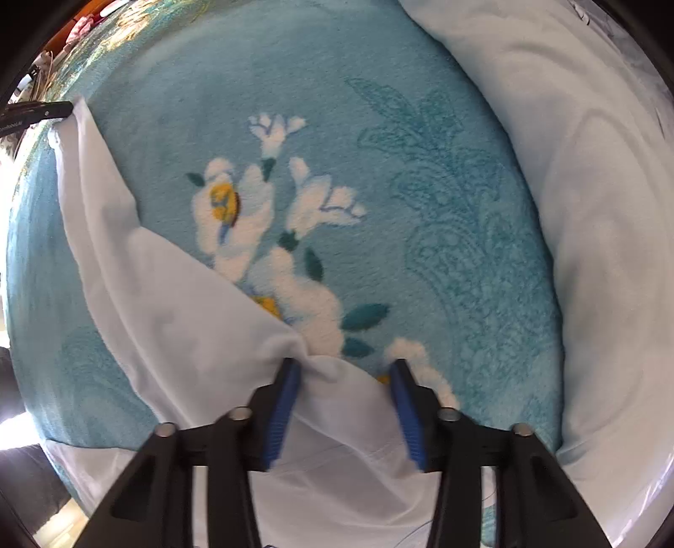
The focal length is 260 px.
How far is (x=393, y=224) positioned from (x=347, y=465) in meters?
0.126

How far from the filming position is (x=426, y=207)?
12.3 centimetres

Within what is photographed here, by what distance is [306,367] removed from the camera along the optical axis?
10.9 cm

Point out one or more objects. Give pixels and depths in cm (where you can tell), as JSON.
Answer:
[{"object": "thick roll", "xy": [597, 219]}, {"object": "white garment", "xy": [168, 304], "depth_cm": 11.2}]

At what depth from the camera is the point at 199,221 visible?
123 mm

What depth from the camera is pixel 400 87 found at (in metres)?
0.121

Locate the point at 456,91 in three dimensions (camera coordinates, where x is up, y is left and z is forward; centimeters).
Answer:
(13.3, -7.7, 12.0)

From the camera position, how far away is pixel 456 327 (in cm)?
12.4

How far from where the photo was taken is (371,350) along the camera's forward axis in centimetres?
12.3

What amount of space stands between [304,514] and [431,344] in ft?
0.413

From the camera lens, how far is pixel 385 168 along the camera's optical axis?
123mm

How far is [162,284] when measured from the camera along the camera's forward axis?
0.370ft

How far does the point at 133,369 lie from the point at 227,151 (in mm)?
136

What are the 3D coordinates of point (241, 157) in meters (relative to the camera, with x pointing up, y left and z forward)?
(0.076, 0.055, 0.124)

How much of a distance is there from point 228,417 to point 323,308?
0.068 metres
